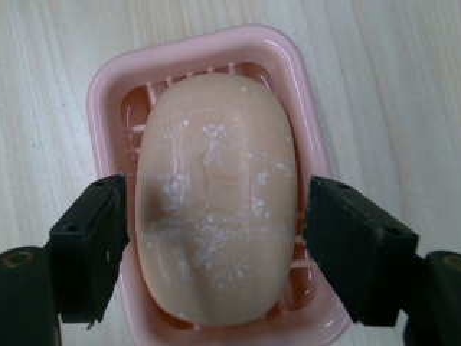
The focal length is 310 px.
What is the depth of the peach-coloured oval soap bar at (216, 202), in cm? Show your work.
Real size ≈ 8.9 cm
Opposite edges: (216, 74), (216, 325)
Size in pixels = 325 - 74 = 251 px
Distance from the camera = focal length · real size / size in pixels = 310 · 8.9 / 251 = 11.0 cm
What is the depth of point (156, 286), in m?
0.110
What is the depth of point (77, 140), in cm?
15.7
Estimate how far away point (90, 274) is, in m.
0.066
